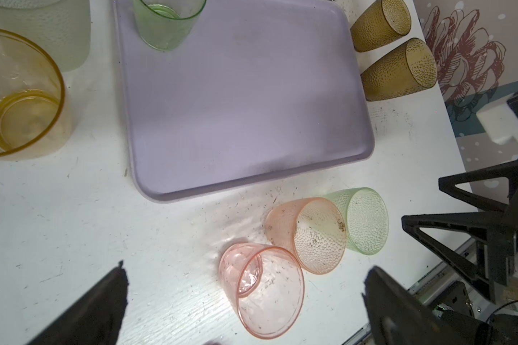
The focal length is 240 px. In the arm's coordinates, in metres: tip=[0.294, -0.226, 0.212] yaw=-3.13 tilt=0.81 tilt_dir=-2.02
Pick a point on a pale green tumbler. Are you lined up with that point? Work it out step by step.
Pale green tumbler: pixel (360, 204)
Spot straight below the gripper: (165, 230)
Error right in the image ≈ 0.211 m
Error up in the image ≈ 0.025 m
Image right, in the arm's axes = (cos(yaw), sin(yaw)) = (cos(-3.13), sin(-3.13)) = (-1.000, -0.012)
Image up, in the arm's axes = (-sin(yaw), cos(yaw)) = (0.012, -1.000)
Move = error right × image right + error up × image up = 0.211 × (-1.000, -0.012) + 0.025 × (0.012, -1.000) = (-0.211, -0.028) m
Target = tip + move = (0.294, -0.226) + (-0.211, -0.028) = (0.083, -0.254) m
Distance to move = √((-0.211)² + (-0.028)²) = 0.213 m
Lined up (within 0.02 m)? 0.213 ≥ 0.02, so no
